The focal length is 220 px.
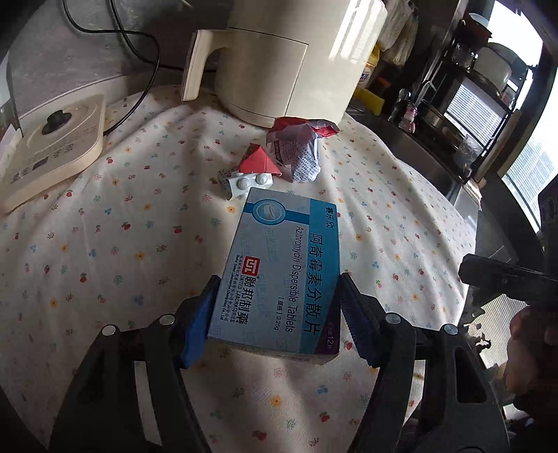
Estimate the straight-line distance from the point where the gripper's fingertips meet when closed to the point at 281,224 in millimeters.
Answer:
34

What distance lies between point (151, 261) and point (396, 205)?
284mm

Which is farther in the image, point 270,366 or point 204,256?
point 204,256

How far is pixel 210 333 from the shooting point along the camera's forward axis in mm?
85

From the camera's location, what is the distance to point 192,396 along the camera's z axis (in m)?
0.087

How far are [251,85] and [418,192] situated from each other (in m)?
0.280

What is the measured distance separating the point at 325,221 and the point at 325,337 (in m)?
0.075

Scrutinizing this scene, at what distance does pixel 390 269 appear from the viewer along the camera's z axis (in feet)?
0.610

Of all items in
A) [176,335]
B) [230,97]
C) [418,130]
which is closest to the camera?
[176,335]

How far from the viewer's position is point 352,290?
9.8cm

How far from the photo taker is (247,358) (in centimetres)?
10.8

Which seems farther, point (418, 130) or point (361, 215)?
point (418, 130)

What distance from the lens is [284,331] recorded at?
0.297ft

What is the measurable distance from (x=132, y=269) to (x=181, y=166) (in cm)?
11.5

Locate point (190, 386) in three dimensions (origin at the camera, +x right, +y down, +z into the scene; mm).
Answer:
(-51, 96, 91)

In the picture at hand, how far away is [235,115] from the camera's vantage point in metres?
0.269

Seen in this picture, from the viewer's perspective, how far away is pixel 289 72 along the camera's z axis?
20.9 centimetres

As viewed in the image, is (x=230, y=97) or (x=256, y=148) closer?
(x=256, y=148)

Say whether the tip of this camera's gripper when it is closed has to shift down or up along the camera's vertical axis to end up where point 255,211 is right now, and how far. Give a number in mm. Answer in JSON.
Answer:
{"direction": "up", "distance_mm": 42}

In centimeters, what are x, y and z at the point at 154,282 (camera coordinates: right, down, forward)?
(-8.5, 4.0, 12.5)

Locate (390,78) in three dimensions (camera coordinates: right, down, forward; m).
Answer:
(0.398, -0.513, 0.556)

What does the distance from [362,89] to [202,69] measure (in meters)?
0.532

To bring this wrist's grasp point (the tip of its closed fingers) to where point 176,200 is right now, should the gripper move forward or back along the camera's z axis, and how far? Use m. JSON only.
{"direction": "forward", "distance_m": 0.039}

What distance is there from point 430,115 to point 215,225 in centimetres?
72.9

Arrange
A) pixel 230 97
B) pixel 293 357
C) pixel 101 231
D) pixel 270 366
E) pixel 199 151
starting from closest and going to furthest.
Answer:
pixel 293 357, pixel 270 366, pixel 101 231, pixel 199 151, pixel 230 97

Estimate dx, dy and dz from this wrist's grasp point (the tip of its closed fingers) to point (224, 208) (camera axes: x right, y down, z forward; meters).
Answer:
(-0.045, -0.047, 0.043)

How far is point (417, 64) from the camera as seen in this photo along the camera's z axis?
474 millimetres
